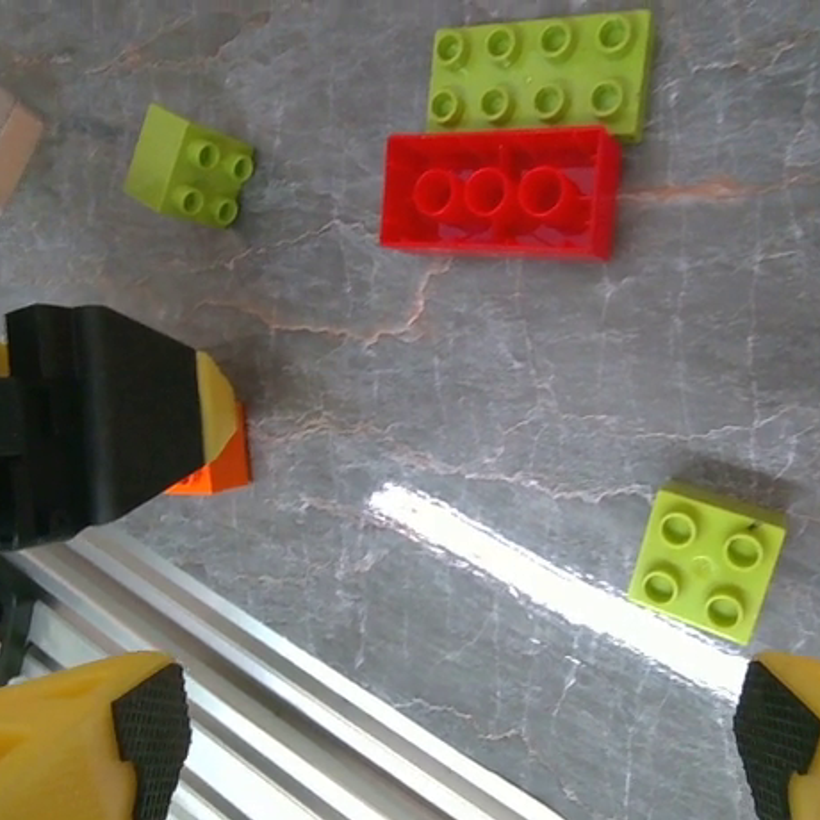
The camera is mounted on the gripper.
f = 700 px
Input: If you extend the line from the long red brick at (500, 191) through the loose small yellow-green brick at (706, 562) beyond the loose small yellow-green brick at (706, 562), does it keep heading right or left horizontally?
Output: Right
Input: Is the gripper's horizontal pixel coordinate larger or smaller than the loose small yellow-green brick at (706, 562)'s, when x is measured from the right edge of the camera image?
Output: Larger
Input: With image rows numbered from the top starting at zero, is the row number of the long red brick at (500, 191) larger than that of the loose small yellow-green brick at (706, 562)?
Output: No
